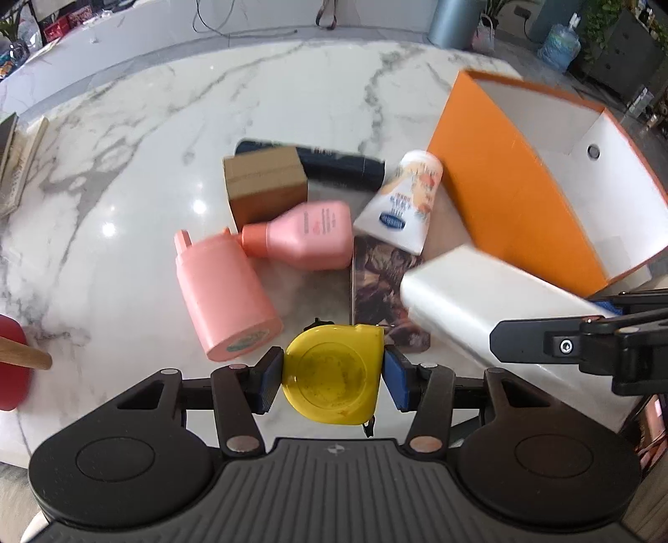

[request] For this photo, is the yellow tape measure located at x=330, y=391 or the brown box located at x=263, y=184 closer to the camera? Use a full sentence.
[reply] Weighing the yellow tape measure located at x=330, y=391 against the brown box located at x=263, y=184 for camera distance, the nearer is the yellow tape measure.
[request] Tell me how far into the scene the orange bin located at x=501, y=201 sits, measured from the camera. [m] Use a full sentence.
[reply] In camera coordinates, the orange bin located at x=501, y=201 has a depth of 0.22 m.
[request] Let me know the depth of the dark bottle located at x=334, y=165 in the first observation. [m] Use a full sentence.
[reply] The depth of the dark bottle located at x=334, y=165 in the first observation is 0.25 m.
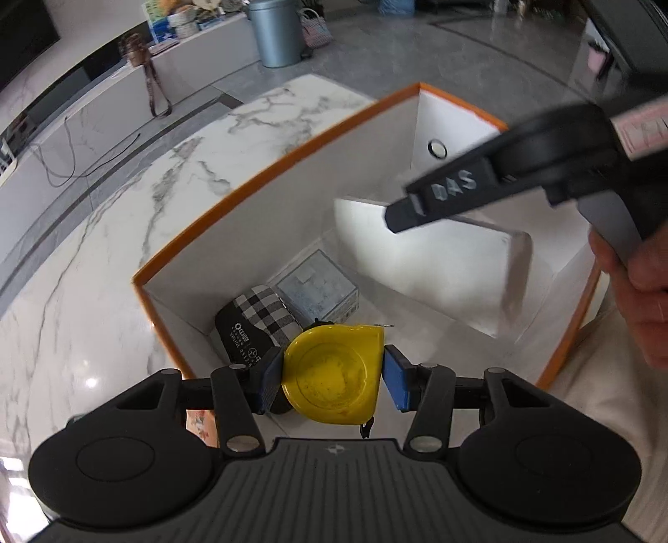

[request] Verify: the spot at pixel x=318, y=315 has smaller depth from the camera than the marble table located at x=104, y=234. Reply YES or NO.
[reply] YES
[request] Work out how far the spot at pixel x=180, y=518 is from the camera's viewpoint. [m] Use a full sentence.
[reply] The estimated depth of the spot at pixel x=180, y=518 from the camera is 0.04 m.
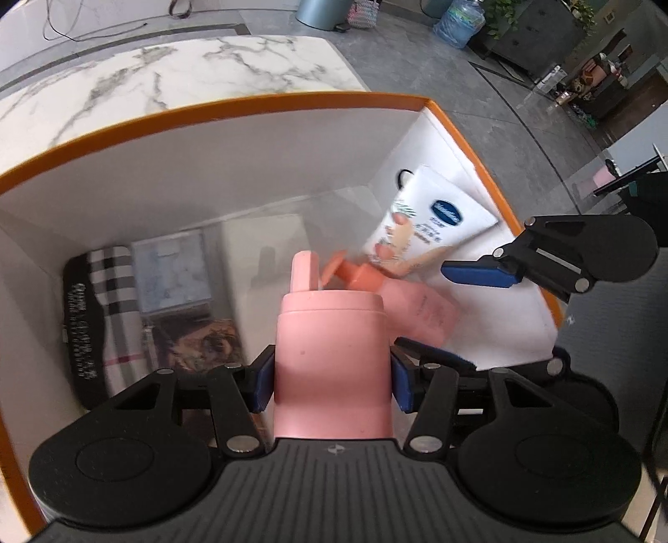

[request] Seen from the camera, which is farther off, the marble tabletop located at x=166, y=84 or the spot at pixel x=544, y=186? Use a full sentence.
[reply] Depth comparison of the marble tabletop located at x=166, y=84 and the spot at pixel x=544, y=186: the farther is the spot at pixel x=544, y=186.
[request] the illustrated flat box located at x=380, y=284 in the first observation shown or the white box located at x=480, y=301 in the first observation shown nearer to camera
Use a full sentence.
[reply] Out of the illustrated flat box located at x=380, y=284 in the first observation shown and the white box located at x=480, y=301 in the first observation shown, closest to the camera is the white box.
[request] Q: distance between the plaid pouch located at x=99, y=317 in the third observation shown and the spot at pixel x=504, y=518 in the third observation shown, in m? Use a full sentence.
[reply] Going straight from the plaid pouch located at x=99, y=317 in the third observation shown to the spot at pixel x=504, y=518 in the third observation shown covers 0.21 m.
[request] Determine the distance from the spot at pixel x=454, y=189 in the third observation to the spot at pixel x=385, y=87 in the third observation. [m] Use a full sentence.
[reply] The distance separating the spot at pixel x=454, y=189 in the third observation and the spot at pixel x=385, y=87 in the third observation is roughly 1.18 m.
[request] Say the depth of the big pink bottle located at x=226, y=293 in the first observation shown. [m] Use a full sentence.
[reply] The depth of the big pink bottle located at x=226, y=293 in the first observation shown is 0.18 m.
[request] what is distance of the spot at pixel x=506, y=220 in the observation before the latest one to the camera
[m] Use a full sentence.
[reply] The camera is separated from the spot at pixel x=506, y=220 in the observation before the latest one by 0.28 m.
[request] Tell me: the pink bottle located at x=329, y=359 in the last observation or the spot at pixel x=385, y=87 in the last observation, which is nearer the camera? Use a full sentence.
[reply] The nearer to the camera, of the pink bottle located at x=329, y=359 in the last observation and the spot at pixel x=385, y=87 in the last observation, is the pink bottle located at x=329, y=359 in the last observation.
